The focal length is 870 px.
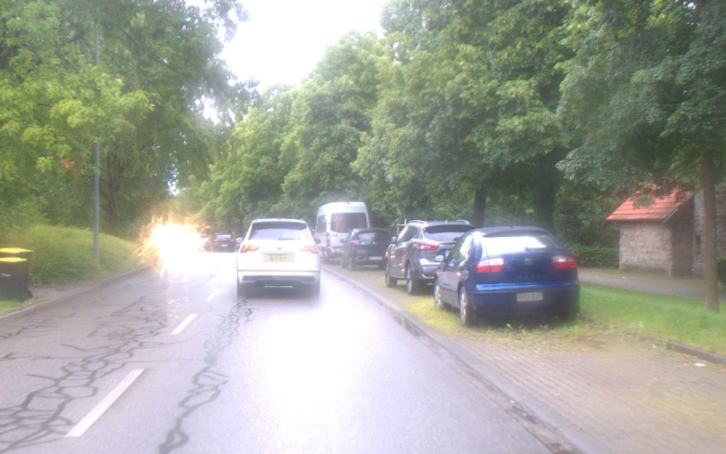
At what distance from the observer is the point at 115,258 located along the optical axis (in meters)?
28.8

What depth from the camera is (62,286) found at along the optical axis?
22889mm

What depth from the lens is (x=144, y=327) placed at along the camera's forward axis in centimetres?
1278

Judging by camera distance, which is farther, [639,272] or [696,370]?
[639,272]

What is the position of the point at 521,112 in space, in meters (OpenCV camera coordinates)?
(4.50, -3.11, 25.08)

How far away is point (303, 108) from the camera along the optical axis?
69.5 metres

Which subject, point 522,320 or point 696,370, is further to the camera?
point 522,320

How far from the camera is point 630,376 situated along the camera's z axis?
8.69m

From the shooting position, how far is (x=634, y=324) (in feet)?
39.3

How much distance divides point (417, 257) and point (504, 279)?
22.4ft

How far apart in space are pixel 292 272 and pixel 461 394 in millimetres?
10095

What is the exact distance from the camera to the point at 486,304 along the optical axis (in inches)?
495

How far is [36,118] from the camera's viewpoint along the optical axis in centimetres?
2139

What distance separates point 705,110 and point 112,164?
105ft

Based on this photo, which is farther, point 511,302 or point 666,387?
point 511,302

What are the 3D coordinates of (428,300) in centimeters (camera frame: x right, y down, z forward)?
(128, 138, 1732)

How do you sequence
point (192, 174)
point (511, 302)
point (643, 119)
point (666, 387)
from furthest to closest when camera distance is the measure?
1. point (192, 174)
2. point (643, 119)
3. point (511, 302)
4. point (666, 387)

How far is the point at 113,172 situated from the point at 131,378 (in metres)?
34.2

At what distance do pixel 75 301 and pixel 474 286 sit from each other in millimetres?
10618

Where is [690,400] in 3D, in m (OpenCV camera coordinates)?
(2.73, 1.38, 7.48)

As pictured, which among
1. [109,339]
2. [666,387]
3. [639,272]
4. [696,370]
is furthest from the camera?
[639,272]

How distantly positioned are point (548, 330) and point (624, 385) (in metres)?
4.28

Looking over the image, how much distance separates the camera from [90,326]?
521 inches
